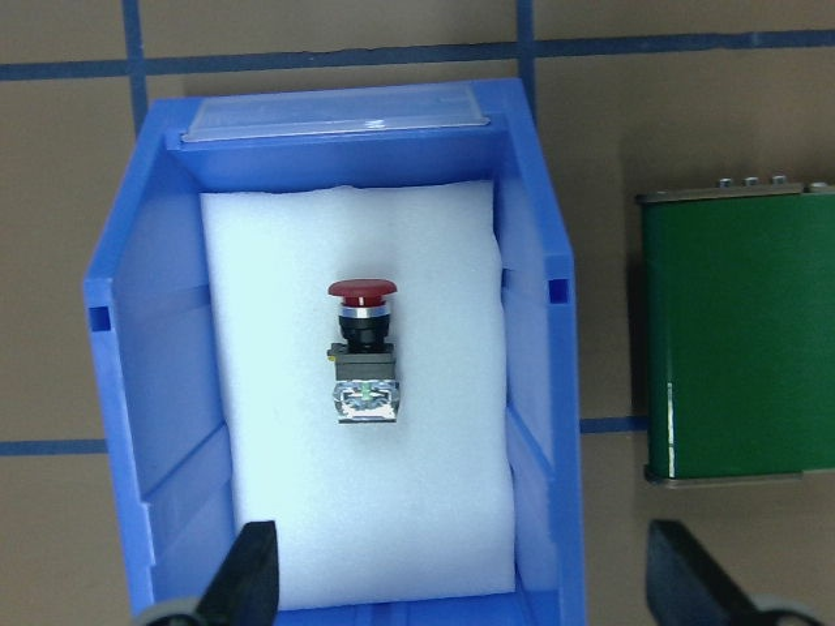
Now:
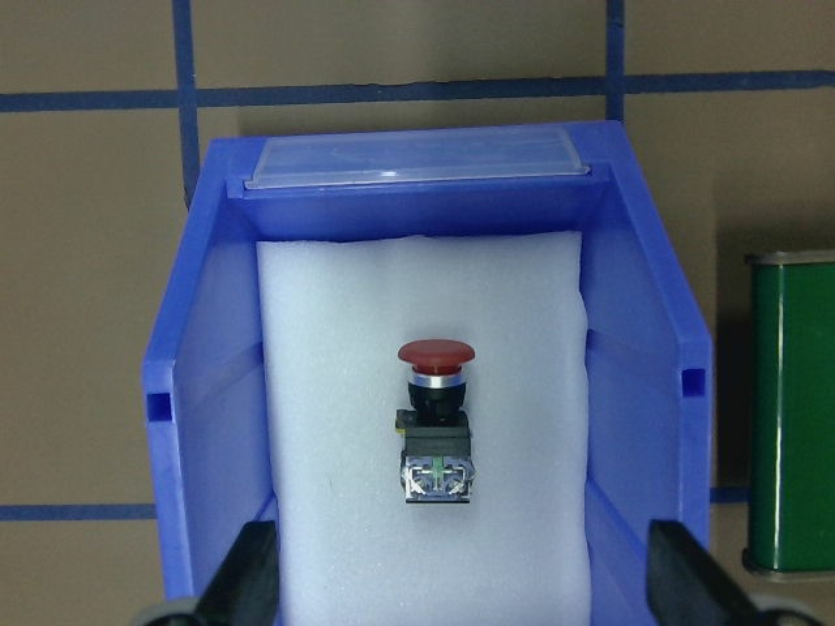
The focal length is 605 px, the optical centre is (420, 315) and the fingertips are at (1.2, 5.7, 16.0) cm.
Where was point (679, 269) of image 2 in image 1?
[553, 198]
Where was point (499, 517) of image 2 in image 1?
[427, 438]
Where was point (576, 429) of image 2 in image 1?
[494, 359]
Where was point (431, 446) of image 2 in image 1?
[359, 371]
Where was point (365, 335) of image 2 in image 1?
[302, 277]
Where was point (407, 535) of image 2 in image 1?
[346, 457]
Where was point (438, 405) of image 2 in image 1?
[363, 334]
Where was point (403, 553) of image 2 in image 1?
[343, 473]
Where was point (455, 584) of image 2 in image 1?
[392, 502]
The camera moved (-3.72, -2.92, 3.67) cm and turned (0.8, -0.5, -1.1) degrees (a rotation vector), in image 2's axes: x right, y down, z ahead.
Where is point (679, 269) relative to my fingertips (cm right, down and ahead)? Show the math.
Same point in image 1: (553, 198)
Lens distortion: small
Corrected for the turn = (553, 198) rotated by (-0.8, 0.5, 1.1) degrees = (560, 209)
Parallax in x = 560 - 679 = -119 px
Pixels from centre = 560 - 420 = 140 px
Depth = (focal length × move right - pixels from centre × move ahead) / parallax = (605 × (-3.72) - 140 × 3.67) / (-119) = (-2250.6 - 513.8) / (-119) = -2764.4 / (-119) = 23.2 cm
Right of the camera = (x - centre x) × depth / focal length = (679 - 420) × 23.2 / 605 = 9.9 cm
Down from the camera = (y - centre y) × depth / focal length = (269 - 315) × 23.2 / 605 = -1.8 cm
Offset = (right, down, depth) - fingertips = (9.9, -1.8, 23.2) - (1.2, 5.7, 16.0) = (8.7, -7.5, 7.2) cm
Between the fingers? no
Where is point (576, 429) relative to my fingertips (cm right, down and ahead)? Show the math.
Same point in image 1: (494, 359)
Lens distortion: small
Corrected for the turn = (494, 359) rotated by (-0.8, 0.5, 1.1) degrees = (499, 369)
Parallax in x = 499 - 576 = -77 px
Pixels from centre = 499 - 420 = 79 px
Depth = (focal length × move right - pixels from centre × move ahead) / parallax = (605 × (-3.72) - 79 × 3.67) / (-77) = (-2250.6 - 289.93) / (-77) = -2540.53 / (-77) = 33.0 cm
Right of the camera = (x - centre x) × depth / focal length = (576 - 420) × 33.0 / 605 = 8.5 cm
Down from the camera = (y - centre y) × depth / focal length = (429 - 315) × 33.0 / 605 = 6.2 cm
Offset = (right, down, depth) - fingertips = (8.5, 6.2, 33.0) - (1.2, 5.7, 16.0) = (7.3, 0.5, 17.0) cm
Between the fingers? no
